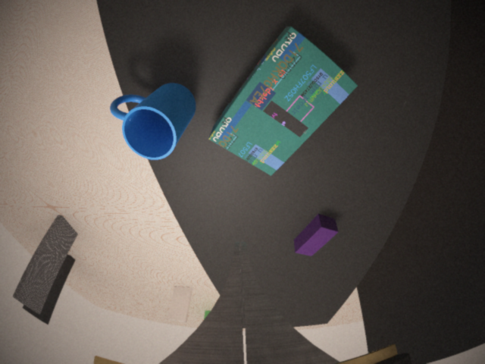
Operator: What's the approach distance from the fingertips to point [420, 122]?
Robot: ~7.5 inches.
Operator: Could you say whether the box at [281, 102] or the mug is closer to the end effector tips?
Robot: The box.
Operator: Should you shift left or right to be lined up with point [265, 170]?
Robot: Right.
Operator: Hey, is the block at [315, 235] within 8 inches of your fingertips right now? Return a boolean.
Robot: False
